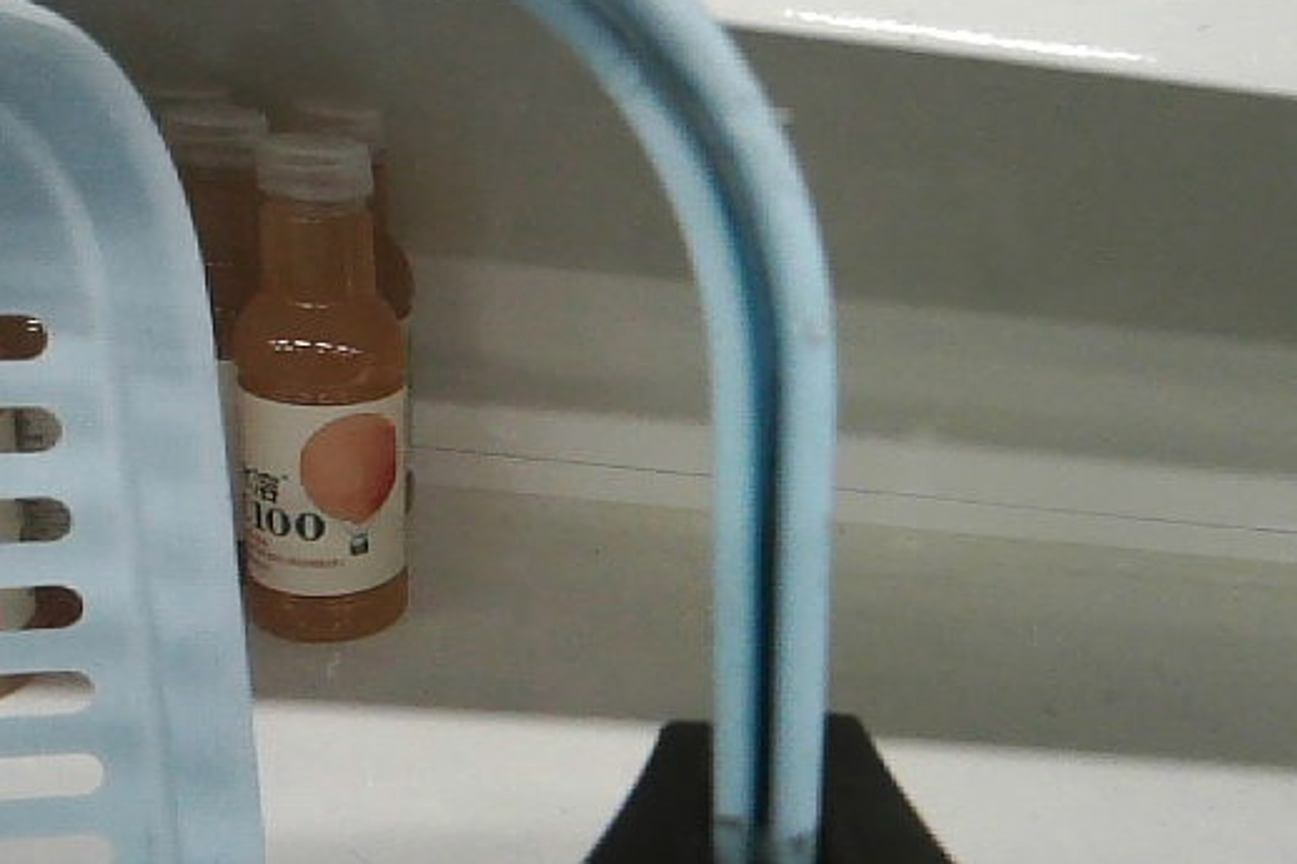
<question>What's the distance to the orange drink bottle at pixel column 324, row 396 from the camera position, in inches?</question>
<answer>18</answer>
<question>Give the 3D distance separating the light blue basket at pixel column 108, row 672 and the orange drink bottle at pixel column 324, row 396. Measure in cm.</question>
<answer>24</answer>
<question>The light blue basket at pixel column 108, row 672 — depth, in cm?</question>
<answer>22</answer>
